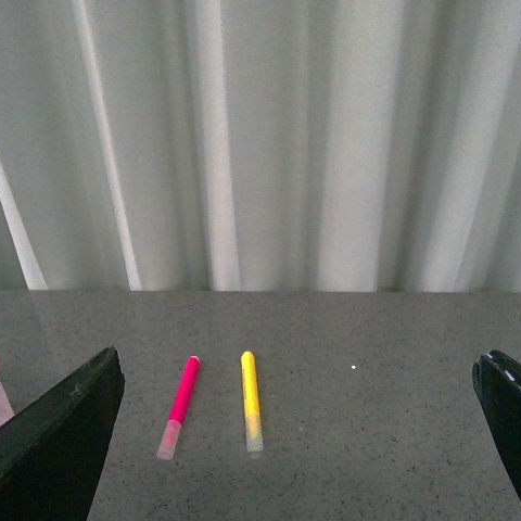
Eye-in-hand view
Question: Which way should the end effector shift to line up with the pink pen at (x=165, y=453), left or right?
A. left
B. right
Answer: A

